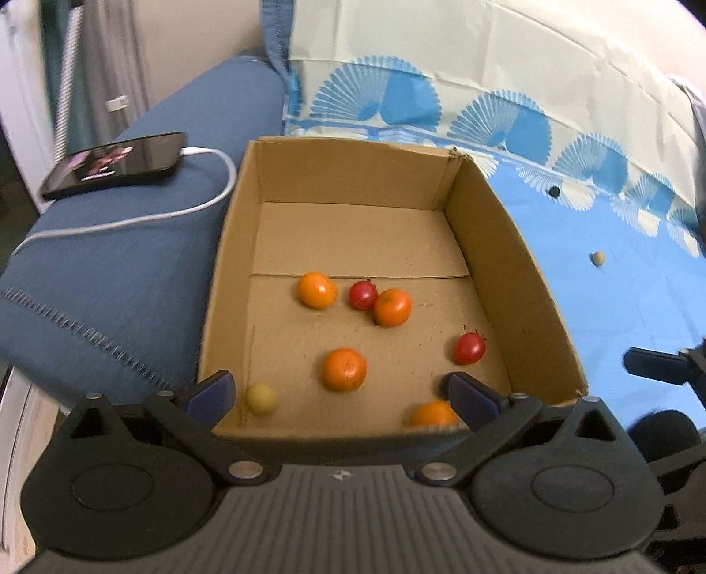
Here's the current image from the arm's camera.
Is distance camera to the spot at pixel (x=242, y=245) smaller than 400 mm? Yes.
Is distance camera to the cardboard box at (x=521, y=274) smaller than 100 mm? No.
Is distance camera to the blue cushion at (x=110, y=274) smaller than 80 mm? No.
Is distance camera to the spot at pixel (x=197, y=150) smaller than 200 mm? No.
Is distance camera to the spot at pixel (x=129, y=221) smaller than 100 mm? No.
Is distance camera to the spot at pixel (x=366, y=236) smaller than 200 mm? No.
